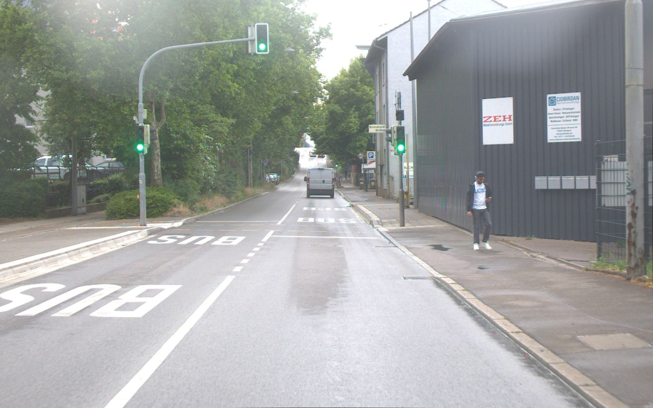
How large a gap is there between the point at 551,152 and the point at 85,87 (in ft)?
65.5

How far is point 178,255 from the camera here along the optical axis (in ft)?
76.6

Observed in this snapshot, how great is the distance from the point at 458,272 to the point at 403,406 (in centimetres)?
1163

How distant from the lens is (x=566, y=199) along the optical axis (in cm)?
2946

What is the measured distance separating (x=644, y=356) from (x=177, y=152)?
40.3 meters

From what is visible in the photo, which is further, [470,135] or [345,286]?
[470,135]

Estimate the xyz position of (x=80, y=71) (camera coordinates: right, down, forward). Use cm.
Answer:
(-864, -451, 4127)

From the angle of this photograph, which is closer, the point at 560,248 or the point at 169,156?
the point at 560,248

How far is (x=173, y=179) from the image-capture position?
4780cm

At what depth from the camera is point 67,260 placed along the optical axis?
68.4ft

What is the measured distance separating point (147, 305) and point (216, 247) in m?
11.8

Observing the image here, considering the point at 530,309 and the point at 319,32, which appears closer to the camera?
the point at 530,309

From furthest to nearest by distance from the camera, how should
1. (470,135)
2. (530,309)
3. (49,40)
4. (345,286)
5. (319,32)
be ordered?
(319,32) → (49,40) → (470,135) → (345,286) → (530,309)

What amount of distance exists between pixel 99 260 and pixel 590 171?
13.0 m

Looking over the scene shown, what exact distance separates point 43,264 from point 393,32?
5506cm

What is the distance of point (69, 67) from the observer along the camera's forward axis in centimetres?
4146

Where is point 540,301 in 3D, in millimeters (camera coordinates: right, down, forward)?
(2630, 1231, 14162)

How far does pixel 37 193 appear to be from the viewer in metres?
48.9

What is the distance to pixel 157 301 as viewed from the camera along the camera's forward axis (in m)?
14.7

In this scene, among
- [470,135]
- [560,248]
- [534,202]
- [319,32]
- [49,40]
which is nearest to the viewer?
[560,248]

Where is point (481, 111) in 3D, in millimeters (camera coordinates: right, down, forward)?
(4219, -2363, 31313)

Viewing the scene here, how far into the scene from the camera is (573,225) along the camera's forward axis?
96.3 feet

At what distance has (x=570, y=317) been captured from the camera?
12516 millimetres
